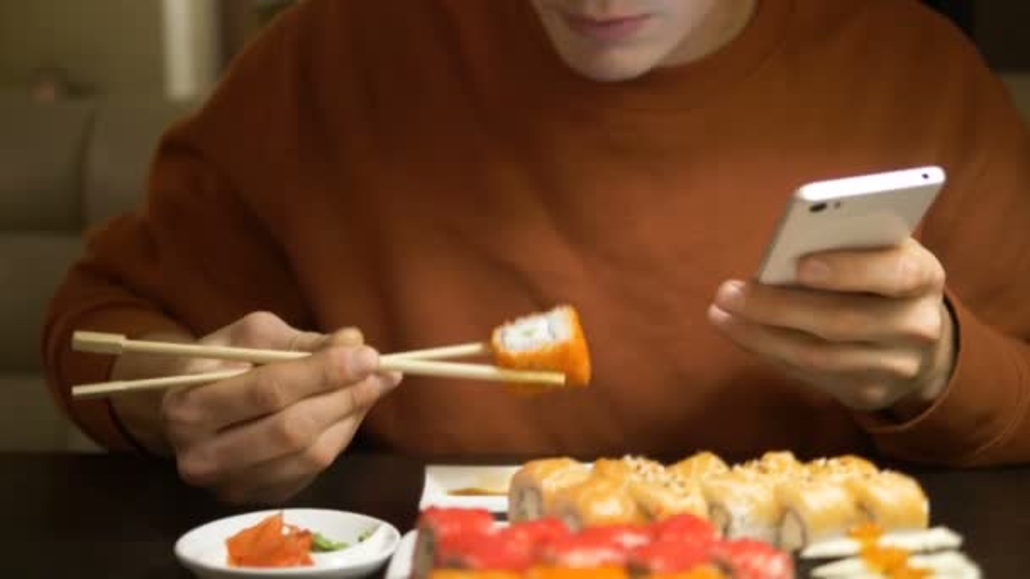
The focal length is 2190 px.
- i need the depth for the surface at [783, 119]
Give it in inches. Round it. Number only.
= 44
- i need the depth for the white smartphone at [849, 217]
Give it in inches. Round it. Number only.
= 34
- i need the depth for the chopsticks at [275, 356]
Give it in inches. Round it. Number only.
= 36
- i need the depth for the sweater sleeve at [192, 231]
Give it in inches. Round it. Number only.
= 45
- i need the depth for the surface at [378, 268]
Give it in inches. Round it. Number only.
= 45
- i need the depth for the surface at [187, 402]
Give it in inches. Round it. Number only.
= 37
